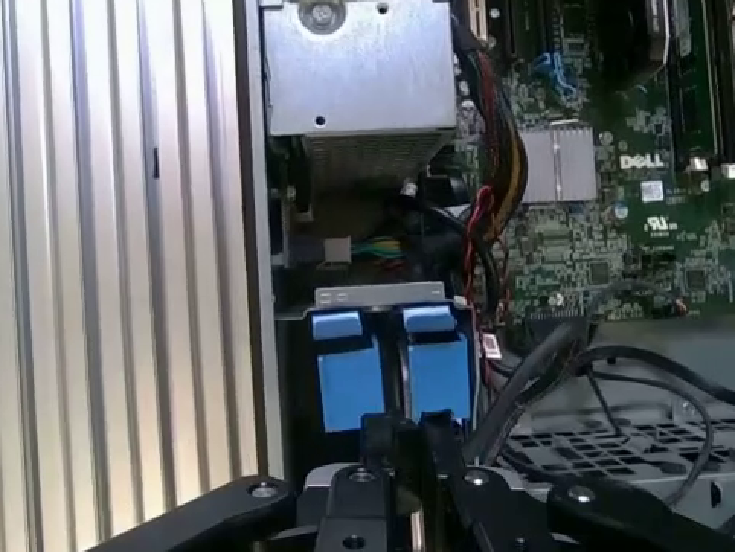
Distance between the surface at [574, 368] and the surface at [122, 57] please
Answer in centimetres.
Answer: I'd say 32.0 cm.
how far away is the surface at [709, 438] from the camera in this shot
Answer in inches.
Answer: Around 11.3 in.
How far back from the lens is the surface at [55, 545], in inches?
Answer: Maybe 13.6 in.
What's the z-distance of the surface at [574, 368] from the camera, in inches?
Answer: The depth is 13.5 in.
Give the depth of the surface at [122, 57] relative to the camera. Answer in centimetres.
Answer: About 35.2 cm.
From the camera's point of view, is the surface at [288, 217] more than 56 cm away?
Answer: No
